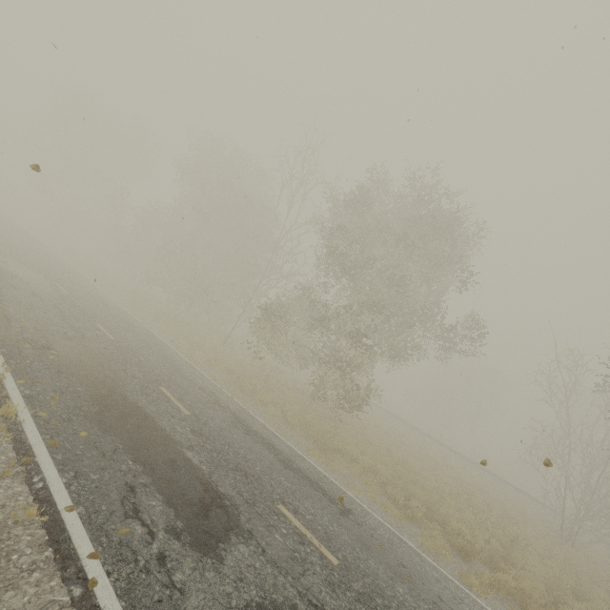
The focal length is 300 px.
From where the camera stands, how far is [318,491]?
8.05 metres

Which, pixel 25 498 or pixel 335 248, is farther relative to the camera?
pixel 335 248

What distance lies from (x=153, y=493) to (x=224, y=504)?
128 cm

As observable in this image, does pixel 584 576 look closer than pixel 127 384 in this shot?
No

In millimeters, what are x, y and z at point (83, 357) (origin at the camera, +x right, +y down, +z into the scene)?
(-6102, 1457, 8398)

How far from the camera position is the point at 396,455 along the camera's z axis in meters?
17.9

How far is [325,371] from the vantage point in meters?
16.7

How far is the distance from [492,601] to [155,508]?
8.86m

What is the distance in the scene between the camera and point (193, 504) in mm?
5180

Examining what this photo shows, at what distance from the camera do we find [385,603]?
5223 millimetres

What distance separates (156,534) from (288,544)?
2.33 metres

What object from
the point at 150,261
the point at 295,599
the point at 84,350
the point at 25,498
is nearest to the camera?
the point at 25,498

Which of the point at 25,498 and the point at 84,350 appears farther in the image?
the point at 84,350

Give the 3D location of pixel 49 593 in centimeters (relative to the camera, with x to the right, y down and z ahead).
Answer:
(-267, 301, 318)

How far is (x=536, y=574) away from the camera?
34.9 feet

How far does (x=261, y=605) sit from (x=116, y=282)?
2654cm

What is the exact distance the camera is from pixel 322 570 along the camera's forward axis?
5215 mm

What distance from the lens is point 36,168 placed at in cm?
221

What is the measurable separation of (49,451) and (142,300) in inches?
761

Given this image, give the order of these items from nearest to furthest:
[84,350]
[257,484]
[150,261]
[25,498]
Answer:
1. [25,498]
2. [257,484]
3. [84,350]
4. [150,261]
